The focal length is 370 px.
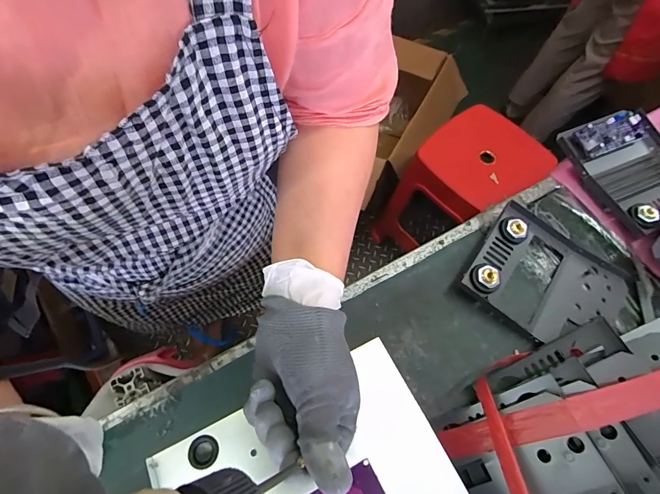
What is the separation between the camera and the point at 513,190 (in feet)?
2.943

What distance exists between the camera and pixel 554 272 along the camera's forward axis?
0.494 metres

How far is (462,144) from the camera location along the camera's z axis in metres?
0.984

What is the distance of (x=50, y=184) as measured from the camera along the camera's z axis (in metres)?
0.162

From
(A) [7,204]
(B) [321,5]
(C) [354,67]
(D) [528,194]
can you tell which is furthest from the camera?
(D) [528,194]

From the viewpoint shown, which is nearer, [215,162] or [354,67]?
[215,162]

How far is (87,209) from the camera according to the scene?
0.614ft

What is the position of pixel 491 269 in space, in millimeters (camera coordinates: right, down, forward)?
(204, 28, 464)

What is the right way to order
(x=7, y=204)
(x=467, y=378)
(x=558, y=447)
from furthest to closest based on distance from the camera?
1. (x=467, y=378)
2. (x=558, y=447)
3. (x=7, y=204)

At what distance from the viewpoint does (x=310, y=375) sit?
237mm

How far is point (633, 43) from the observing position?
38.45 inches

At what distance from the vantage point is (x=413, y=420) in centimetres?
32.8

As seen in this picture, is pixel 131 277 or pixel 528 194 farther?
pixel 528 194

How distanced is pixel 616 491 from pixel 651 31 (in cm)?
116.4

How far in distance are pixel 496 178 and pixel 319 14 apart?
2.754 ft

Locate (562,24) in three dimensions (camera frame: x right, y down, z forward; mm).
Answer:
(827, -792, 1303)

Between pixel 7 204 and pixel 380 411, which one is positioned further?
pixel 380 411

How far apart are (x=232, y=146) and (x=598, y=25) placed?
1302mm

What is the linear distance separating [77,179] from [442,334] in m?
0.412

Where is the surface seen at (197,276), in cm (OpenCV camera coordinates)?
(-14.9, 3.3, 41.3)

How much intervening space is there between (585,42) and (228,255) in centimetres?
128.6

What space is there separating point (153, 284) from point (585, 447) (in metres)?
0.440

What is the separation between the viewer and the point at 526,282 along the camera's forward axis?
48.4 centimetres
